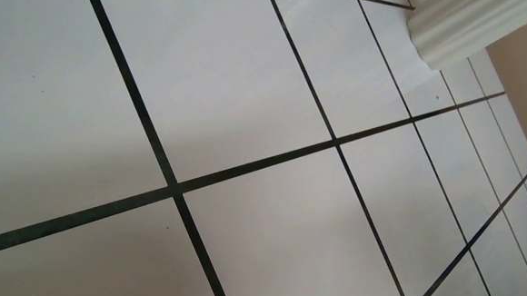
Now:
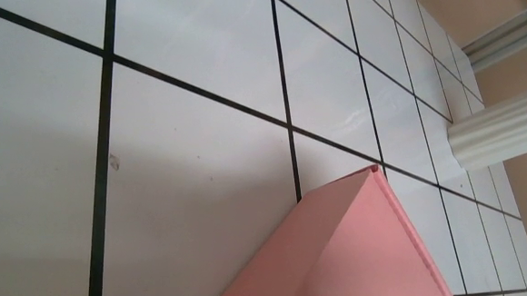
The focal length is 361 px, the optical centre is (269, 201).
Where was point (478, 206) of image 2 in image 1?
[459, 111]
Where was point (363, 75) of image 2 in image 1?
[277, 9]
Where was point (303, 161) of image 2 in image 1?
[214, 231]
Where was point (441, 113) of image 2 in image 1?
[394, 2]
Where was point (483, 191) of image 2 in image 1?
[464, 87]
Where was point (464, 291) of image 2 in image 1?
[463, 242]
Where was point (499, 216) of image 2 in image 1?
[483, 106]
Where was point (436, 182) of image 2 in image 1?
[406, 111]
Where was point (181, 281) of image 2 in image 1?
out of view
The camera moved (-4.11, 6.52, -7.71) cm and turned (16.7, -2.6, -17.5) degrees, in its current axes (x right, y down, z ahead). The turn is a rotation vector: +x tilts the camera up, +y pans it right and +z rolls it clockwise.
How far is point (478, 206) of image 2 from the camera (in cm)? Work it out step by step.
Same point in image 1: (459, 111)
Lens distortion: small
With the camera's turn undone = (459, 111) rotated by (-16.7, 2.6, 17.5) degrees = (482, 280)
Disparity in y = 280 - 206 = 74 px
Pixels from centre = 280 - 201 = 79 px
Depth = (focal length * move down - pixels from centre * move ahead) / disparity = (361 * 6.52 - 79 * (-7.71)) / 74 = (2353.72 - (-609.09)) / 74 = 2962.81 / 74 = 40.0 cm
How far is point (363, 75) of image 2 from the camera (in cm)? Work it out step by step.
Same point in image 1: (277, 9)
Lens distortion: small
With the camera's turn undone = (277, 9) rotated by (-16.7, 2.6, 17.5) degrees = (329, 139)
Disparity in y = 139 - 75 = 64 px
Pixels from centre = 139 - 201 = -62 px
Depth = (focal length * move down - pixels from centre * move ahead) / disparity = (361 * 6.52 - (-62) * (-7.71)) / 64 = (2353.72 - 478.02) / 64 = 1875.7 / 64 = 29.3 cm
